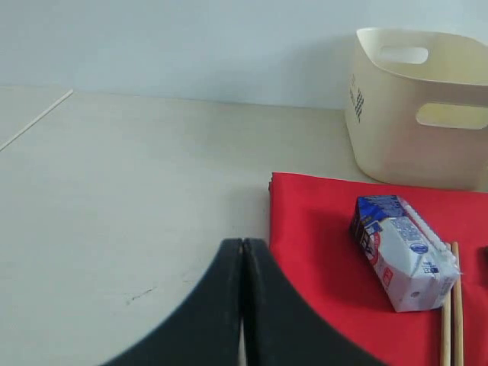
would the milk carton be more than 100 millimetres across Nope.
